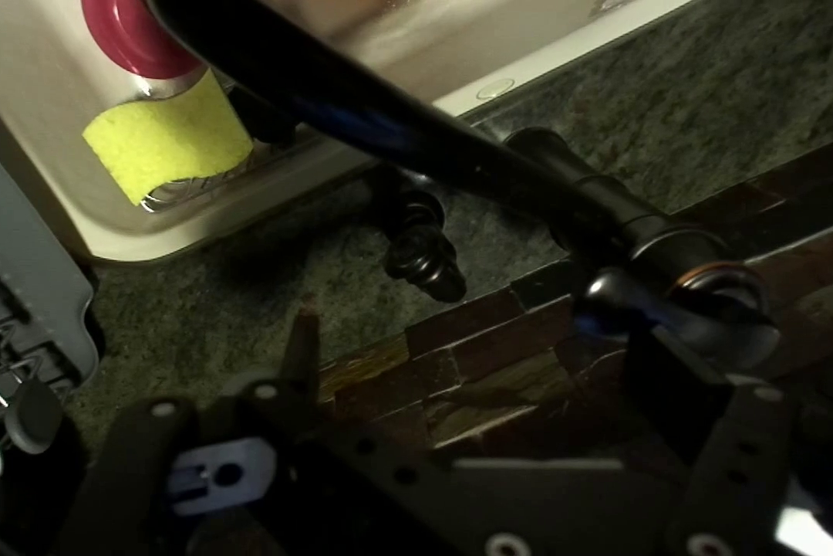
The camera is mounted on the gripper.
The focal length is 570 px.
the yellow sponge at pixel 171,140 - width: 6.4cm
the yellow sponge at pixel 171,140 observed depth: 45.5cm
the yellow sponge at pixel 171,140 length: 11.4cm
